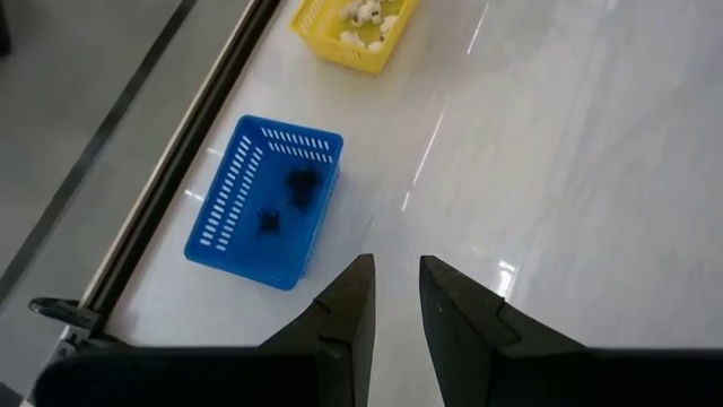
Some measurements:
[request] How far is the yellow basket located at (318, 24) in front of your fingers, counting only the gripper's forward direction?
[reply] Approximately 38.6 cm.
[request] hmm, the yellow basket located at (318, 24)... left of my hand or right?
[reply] Easy: left.
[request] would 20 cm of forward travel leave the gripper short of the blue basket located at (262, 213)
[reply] Yes
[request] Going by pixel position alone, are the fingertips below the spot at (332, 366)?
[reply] No.
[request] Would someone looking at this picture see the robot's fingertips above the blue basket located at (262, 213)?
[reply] No.
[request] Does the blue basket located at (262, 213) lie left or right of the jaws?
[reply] Confirmed: left.
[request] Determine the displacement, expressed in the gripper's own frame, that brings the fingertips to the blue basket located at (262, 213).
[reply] It's 12.2 cm to the left, 8.6 cm down and 27.3 cm forward in the gripper's frame.
